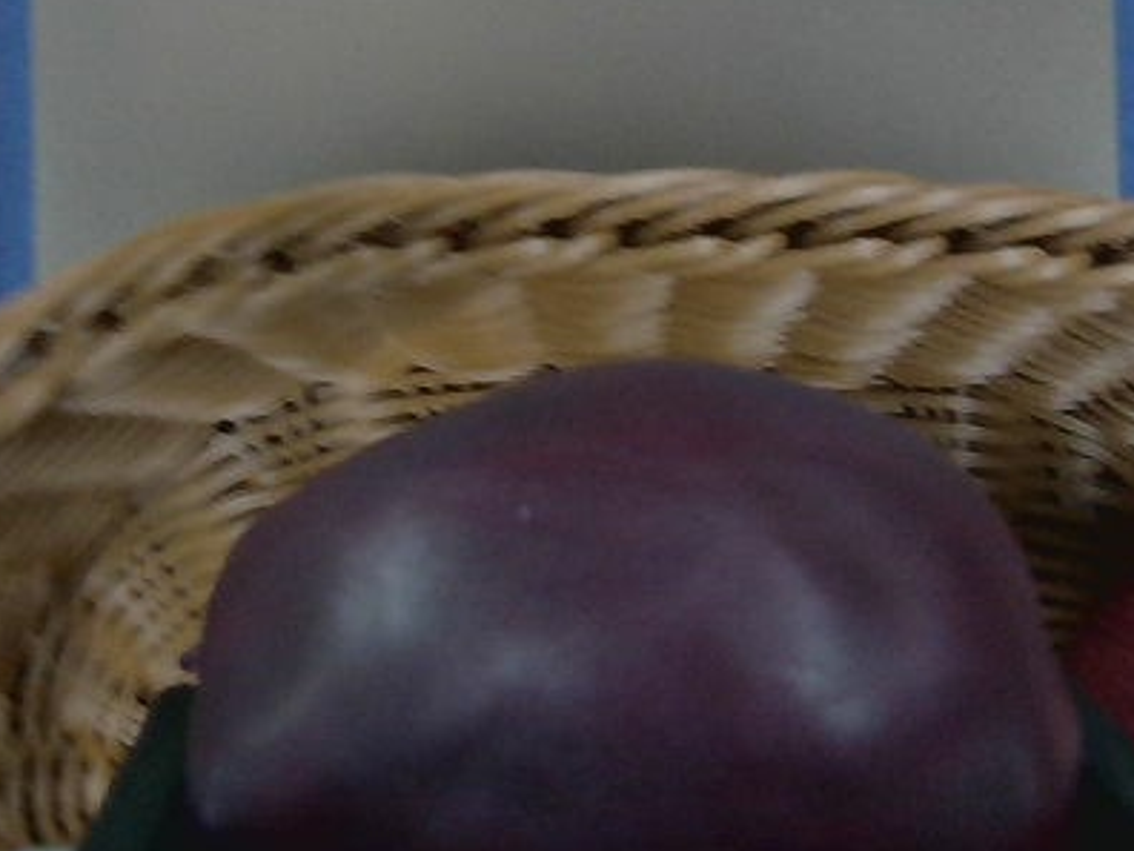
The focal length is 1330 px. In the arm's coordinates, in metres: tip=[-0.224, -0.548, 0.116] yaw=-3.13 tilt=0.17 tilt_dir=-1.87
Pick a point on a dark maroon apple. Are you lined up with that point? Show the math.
Dark maroon apple: pixel (634, 637)
Going straight down, the gripper lands at: (609, 718)
Gap right in the picture ≈ 0.003 m
Gap up in the picture ≈ 0.011 m
Picture right, in the arm's axes = (cos(yaw), sin(yaw)) = (cos(-3.13), sin(-3.13)) = (-1.000, -0.012)
Picture up, in the arm's axes = (-sin(yaw), cos(yaw)) = (0.012, -1.000)
Move = gap right · picture right + gap up · picture up = 0.003 · (-1.000, -0.012) + 0.011 · (0.012, -1.000) = (-0.003, -0.011) m
Target = tip + move = (-0.224, -0.548) + (-0.003, -0.011) = (-0.227, -0.559) m
Distance to move = √((-0.003)² + (-0.011)²) = 0.011 m
Lined up (within 0.02 m)? 0.011 < 0.02, so yes
